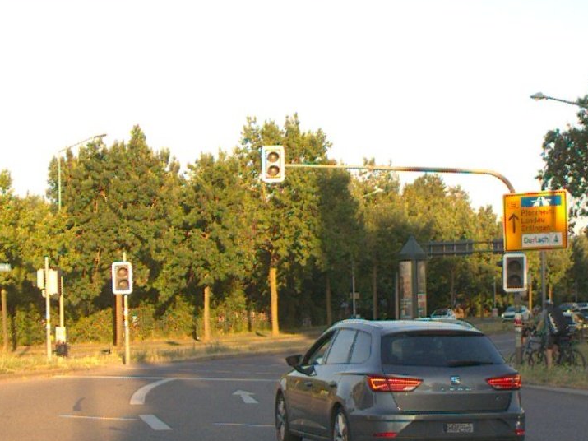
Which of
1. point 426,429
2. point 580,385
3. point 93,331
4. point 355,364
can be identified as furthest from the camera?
point 93,331

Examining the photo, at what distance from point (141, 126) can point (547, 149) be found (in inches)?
864

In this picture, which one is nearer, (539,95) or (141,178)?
(539,95)

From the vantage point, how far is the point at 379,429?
38.9 ft

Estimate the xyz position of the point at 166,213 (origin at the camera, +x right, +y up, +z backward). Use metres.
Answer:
(-7.06, 0.35, -73.17)

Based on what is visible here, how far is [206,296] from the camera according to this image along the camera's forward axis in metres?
79.3

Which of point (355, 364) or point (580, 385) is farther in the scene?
point (580, 385)

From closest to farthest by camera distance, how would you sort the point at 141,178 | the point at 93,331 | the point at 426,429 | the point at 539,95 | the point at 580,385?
the point at 426,429, the point at 580,385, the point at 539,95, the point at 141,178, the point at 93,331

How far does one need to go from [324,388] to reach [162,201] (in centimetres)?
5606

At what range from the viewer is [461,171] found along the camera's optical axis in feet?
120

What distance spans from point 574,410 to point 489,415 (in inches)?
388

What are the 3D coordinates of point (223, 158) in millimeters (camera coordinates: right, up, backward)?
(-4235, 3556, -79788)

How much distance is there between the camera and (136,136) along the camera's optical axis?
228ft

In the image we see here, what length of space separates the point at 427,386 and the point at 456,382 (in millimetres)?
267

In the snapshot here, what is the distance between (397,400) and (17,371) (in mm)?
24527

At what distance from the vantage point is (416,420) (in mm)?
11643

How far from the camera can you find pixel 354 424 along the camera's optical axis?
41.3 ft

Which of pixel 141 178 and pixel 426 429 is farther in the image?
pixel 141 178

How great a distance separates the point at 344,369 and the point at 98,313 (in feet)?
216

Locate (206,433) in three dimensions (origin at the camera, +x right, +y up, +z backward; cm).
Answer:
(-113, -260, -1688)

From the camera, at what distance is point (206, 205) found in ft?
254

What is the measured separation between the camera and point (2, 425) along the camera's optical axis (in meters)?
18.6

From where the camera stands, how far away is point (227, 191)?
79.4 metres
